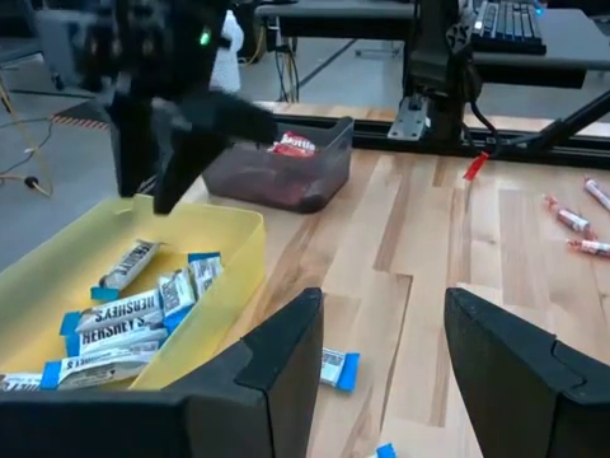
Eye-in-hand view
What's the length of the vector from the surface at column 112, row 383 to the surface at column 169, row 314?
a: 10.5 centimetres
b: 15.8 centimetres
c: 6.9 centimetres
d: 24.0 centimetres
c: 6.9 centimetres
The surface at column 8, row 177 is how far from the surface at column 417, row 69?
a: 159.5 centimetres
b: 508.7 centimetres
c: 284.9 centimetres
c: 284.9 centimetres
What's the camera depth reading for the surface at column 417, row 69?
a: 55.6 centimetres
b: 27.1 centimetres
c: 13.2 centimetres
a: 55.6 centimetres
